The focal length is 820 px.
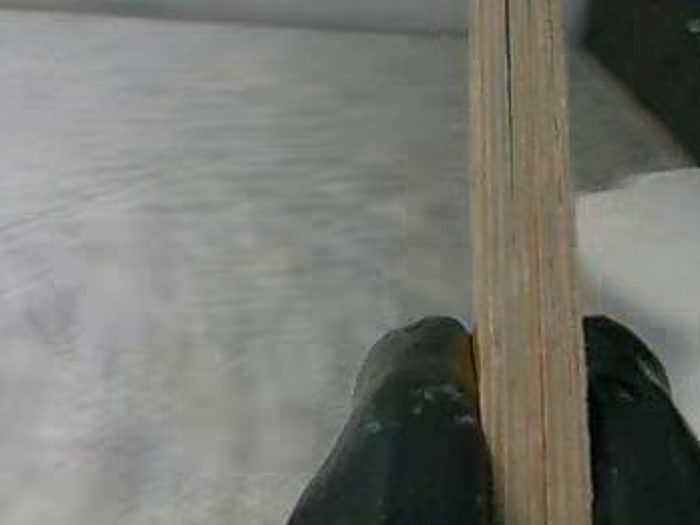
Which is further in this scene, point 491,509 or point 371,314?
point 371,314

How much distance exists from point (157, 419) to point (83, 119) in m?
0.538

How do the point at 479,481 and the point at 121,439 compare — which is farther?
the point at 121,439

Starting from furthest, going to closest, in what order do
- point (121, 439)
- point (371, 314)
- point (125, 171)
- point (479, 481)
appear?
1. point (125, 171)
2. point (371, 314)
3. point (121, 439)
4. point (479, 481)

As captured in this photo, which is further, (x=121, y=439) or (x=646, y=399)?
(x=121, y=439)

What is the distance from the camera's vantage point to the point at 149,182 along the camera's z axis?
91.0 centimetres

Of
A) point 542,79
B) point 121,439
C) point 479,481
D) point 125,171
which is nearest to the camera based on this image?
point 479,481

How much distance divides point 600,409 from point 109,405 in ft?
1.921

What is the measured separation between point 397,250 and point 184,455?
0.329 metres

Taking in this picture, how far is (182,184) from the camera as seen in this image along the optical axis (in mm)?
910

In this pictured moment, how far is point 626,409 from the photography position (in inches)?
2.74

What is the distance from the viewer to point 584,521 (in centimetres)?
6.3

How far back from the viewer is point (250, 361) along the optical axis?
66.5cm

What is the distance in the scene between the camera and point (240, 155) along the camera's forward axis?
0.972 meters

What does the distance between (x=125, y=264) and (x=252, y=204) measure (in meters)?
0.159

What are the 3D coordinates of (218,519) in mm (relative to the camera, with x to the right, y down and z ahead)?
(-83, 165, 528)

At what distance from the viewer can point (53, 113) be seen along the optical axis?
1039 mm

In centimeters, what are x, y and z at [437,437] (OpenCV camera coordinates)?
(0.7, 1.5, 6.8)

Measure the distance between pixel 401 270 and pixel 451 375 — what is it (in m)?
0.720

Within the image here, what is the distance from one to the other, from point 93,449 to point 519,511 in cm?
55.7

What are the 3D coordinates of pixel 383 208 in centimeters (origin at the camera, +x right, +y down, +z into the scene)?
(3.8, -5.8, 89.2)

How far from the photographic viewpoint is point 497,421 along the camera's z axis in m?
0.069

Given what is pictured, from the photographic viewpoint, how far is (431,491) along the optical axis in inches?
2.47
